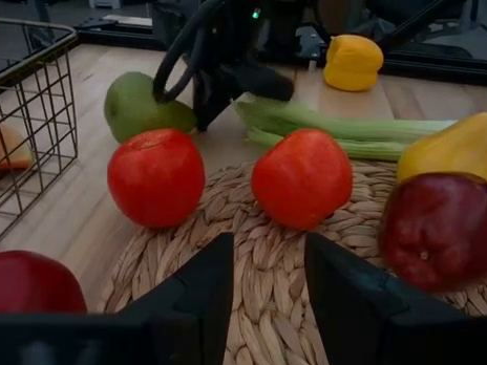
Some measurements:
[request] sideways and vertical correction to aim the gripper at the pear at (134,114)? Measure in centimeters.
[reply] left 11.8 cm, up 1.3 cm
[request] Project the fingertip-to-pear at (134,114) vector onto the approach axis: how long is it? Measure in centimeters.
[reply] 24.2 cm
